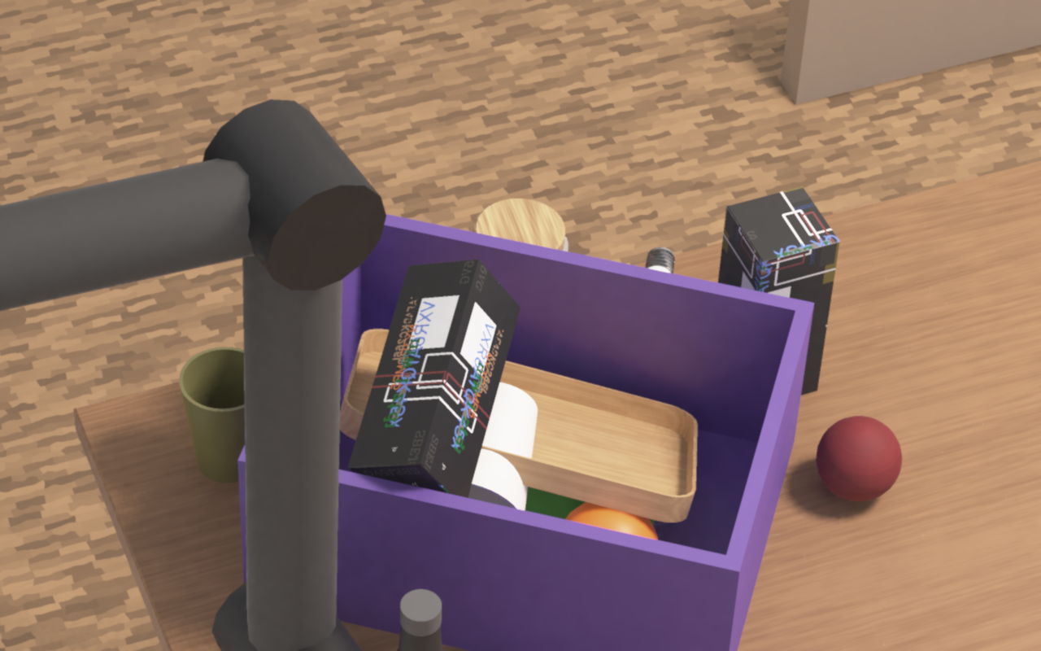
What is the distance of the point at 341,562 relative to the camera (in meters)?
2.455

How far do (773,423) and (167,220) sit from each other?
64.9 centimetres

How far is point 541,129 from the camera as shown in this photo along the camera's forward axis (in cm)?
388.2

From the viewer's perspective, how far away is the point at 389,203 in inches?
148.72

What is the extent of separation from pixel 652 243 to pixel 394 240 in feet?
3.856

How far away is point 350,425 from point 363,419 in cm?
4.5

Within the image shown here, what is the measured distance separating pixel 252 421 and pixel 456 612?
379 mm

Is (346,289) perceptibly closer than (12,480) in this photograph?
Yes

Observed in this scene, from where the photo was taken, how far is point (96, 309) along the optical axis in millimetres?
3634

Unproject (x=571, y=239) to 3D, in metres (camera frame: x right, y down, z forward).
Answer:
(0.062, -0.104, 3.744)

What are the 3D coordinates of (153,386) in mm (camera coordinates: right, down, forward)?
(-423, 71, 3550)

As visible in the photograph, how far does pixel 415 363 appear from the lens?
2423 millimetres

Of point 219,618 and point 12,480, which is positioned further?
point 12,480

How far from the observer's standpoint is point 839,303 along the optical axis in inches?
109.58

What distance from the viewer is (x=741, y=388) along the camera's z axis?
2616 mm

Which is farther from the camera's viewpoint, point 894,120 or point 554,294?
point 894,120

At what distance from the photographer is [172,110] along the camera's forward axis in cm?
388.4
